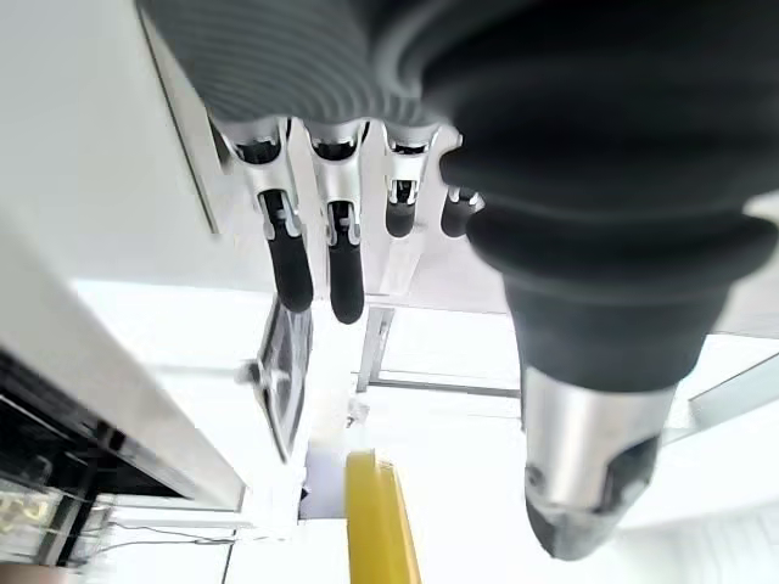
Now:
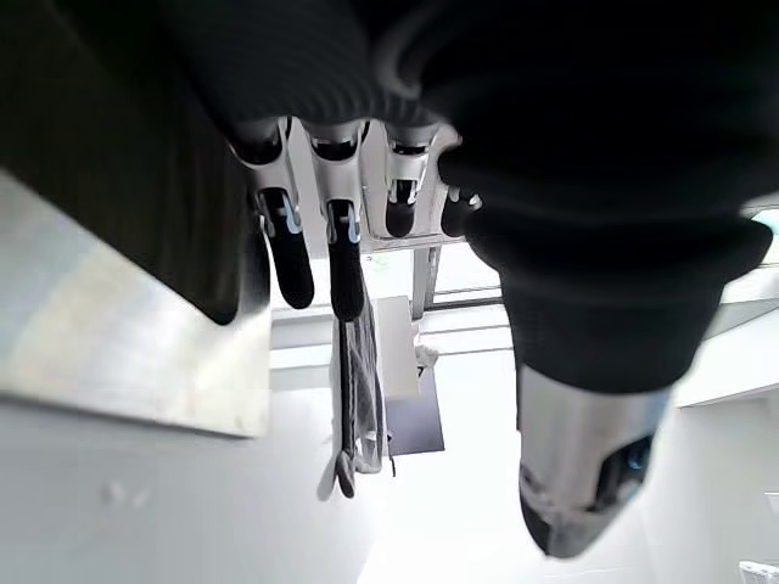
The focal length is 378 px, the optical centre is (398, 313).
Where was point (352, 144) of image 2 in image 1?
on the gripper
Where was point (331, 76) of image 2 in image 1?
on the gripper
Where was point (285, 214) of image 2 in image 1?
on the gripper
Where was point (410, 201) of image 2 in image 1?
on the gripper
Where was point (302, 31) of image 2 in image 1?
on the gripper
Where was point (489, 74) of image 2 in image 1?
on the gripper
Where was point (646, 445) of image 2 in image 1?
on the gripper
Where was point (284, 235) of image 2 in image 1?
on the gripper
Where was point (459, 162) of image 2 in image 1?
on the gripper
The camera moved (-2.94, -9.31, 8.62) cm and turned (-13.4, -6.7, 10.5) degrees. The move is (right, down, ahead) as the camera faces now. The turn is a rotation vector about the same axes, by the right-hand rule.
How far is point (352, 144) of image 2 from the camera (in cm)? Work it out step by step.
Same point in image 1: it moves with the camera, so can't triangulate
Depth by eye ≈ 11.9 cm
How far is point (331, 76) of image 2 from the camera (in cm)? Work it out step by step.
Same point in image 1: it moves with the camera, so can't triangulate
Depth by eye ≈ 6.7 cm
